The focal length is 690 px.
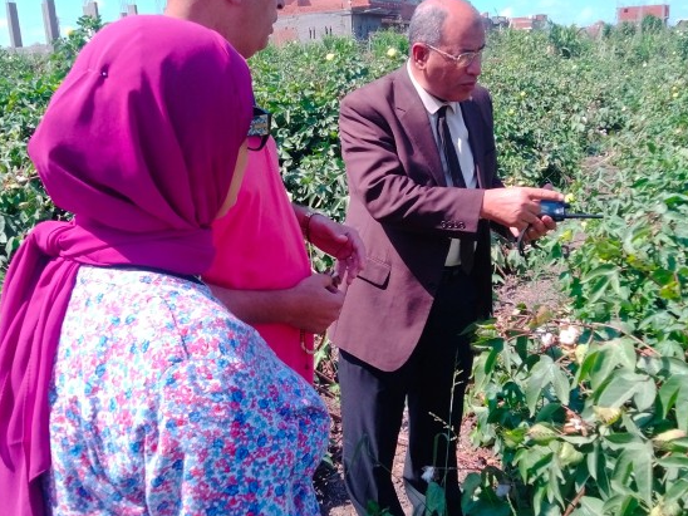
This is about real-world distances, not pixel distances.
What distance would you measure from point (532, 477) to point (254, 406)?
65 cm

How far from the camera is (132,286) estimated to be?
832 mm

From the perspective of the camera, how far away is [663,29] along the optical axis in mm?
21454

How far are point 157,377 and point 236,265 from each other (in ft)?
1.88

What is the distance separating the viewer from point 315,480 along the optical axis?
2801 millimetres

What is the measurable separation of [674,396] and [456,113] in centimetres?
124

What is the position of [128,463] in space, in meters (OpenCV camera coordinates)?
(-0.24, 0.23, 0.78)

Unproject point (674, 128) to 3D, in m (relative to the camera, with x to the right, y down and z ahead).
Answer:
(2.76, -1.08, 5.81)

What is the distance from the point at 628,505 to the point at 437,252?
1053 mm

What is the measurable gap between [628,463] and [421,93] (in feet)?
4.23

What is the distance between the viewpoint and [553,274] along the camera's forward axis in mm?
4736

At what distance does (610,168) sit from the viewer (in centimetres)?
750

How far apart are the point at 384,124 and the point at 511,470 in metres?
1.07

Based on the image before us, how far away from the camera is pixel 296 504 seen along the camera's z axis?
919mm

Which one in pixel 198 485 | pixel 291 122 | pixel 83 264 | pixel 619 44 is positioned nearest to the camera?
pixel 198 485

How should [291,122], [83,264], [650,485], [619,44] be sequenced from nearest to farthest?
[83,264] < [650,485] < [291,122] < [619,44]

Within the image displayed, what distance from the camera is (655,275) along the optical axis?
159 centimetres

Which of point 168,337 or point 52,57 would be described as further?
point 52,57

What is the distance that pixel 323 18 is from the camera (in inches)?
958

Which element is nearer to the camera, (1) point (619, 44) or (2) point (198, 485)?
(2) point (198, 485)

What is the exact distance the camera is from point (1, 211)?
308 cm

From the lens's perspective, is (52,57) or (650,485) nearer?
(650,485)

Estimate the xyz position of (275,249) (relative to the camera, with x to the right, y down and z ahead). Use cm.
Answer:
(-14, -2, 135)
